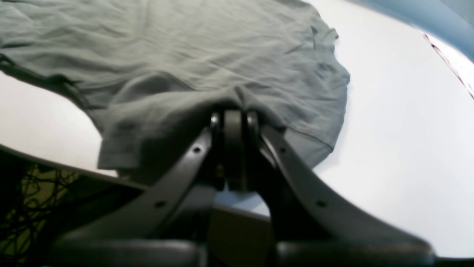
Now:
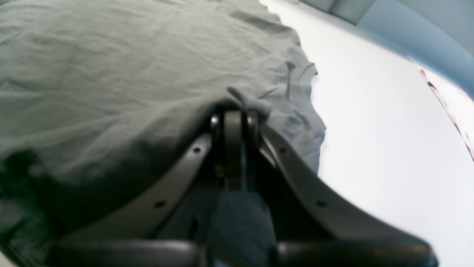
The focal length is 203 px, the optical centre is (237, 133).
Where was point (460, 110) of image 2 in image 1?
[462, 67]
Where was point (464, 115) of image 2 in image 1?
[466, 71]
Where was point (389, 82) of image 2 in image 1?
[395, 44]
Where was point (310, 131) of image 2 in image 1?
[337, 73]
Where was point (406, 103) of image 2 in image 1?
[412, 60]
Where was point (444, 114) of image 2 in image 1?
[447, 70]
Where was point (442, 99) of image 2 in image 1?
[445, 58]
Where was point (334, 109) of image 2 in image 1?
[351, 62]
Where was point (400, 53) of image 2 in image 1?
[403, 21]
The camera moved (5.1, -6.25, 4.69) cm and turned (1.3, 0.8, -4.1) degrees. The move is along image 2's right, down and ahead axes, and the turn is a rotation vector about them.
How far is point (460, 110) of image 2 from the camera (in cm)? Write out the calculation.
Same point in image 1: (462, 67)
Lens distortion: too large to triangulate
Depth by eye ≈ 48.5 cm
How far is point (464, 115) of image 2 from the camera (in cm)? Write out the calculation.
Same point in image 1: (466, 71)
Lens distortion: too large to triangulate
Depth by eye ≈ 47.3 cm
